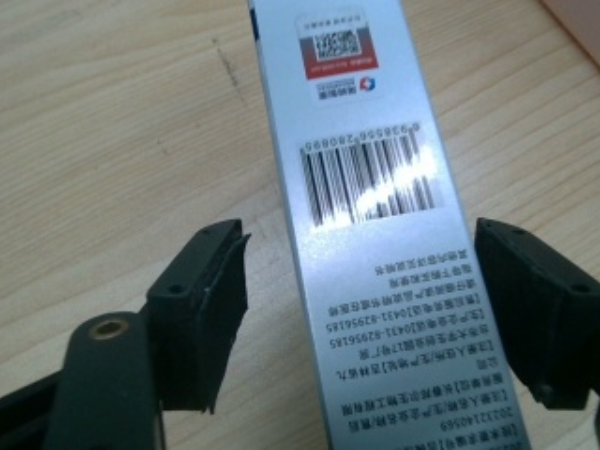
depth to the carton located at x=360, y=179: 8 cm
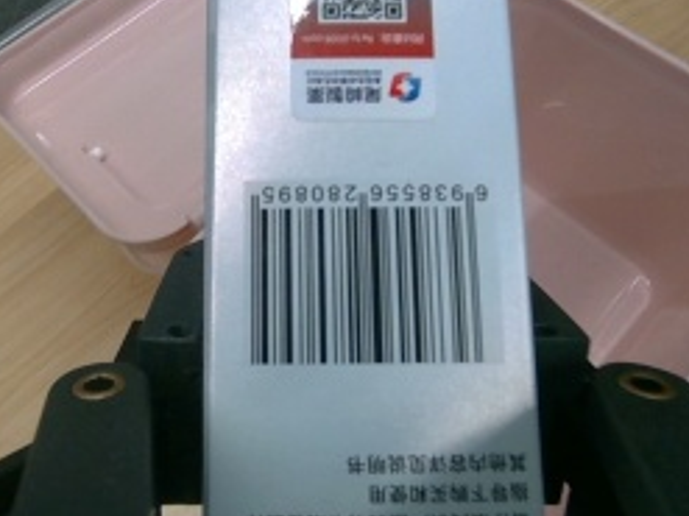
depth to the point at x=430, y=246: 8 cm
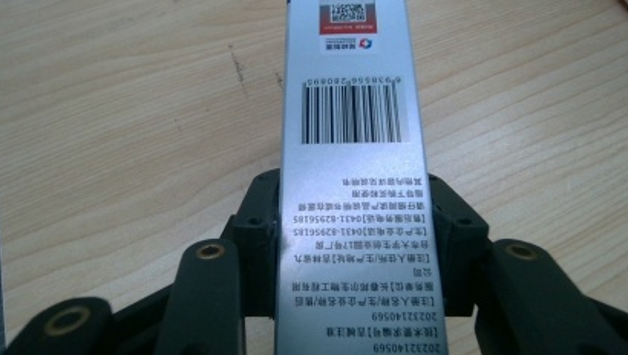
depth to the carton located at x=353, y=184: 8 cm
